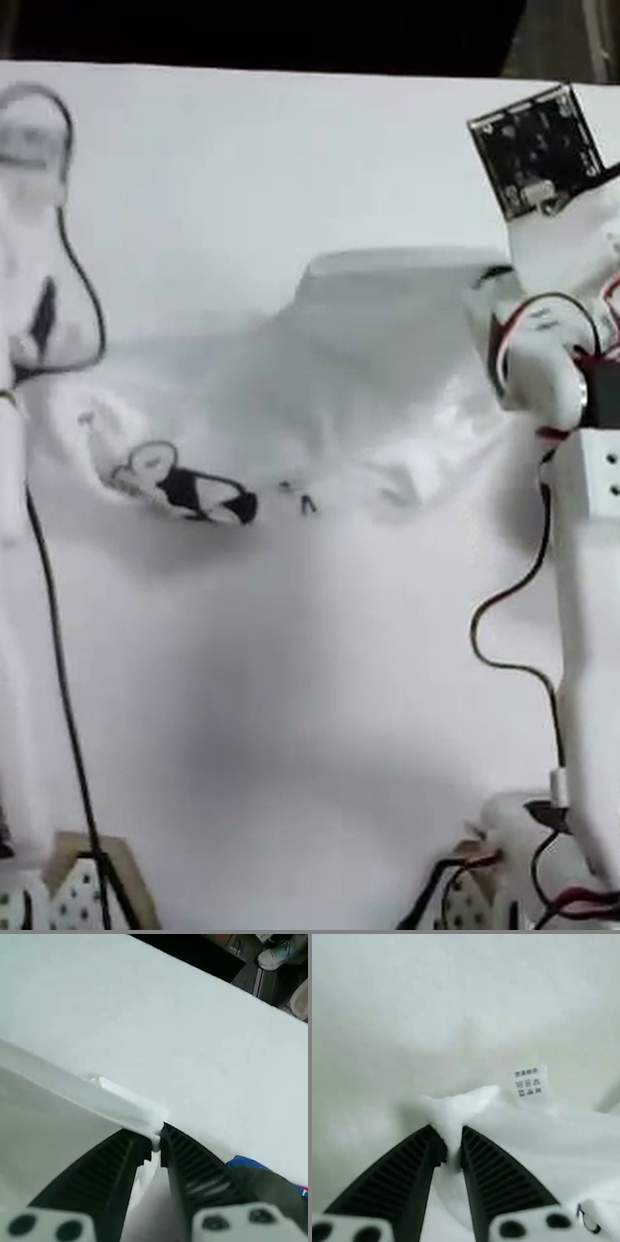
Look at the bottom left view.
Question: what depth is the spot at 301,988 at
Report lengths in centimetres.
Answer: 112.4

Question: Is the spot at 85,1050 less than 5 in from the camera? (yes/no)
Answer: No.

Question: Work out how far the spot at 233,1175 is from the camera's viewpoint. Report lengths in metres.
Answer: 0.097

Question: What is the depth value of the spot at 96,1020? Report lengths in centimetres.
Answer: 30.0

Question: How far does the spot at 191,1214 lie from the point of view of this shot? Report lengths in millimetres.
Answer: 81

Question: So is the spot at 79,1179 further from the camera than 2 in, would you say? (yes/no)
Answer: Yes.

